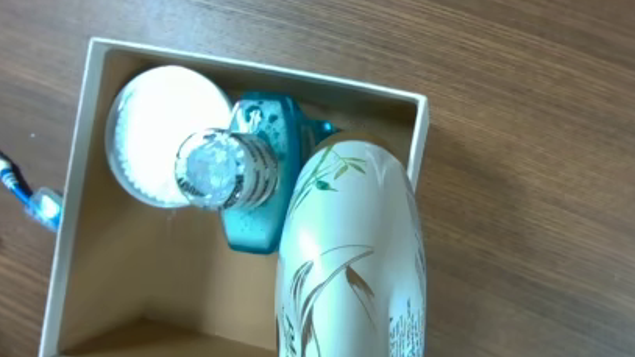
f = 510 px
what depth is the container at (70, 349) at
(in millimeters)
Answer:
About 310 millimeters from the camera.
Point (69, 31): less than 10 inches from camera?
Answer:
No.
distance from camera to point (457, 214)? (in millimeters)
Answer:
I'd estimate 340 millimeters.
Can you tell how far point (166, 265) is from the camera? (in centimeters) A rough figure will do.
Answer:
About 39 centimeters.
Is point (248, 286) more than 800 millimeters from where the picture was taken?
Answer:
No.
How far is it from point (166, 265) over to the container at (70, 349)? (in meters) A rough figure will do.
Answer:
They're about 0.09 meters apart.
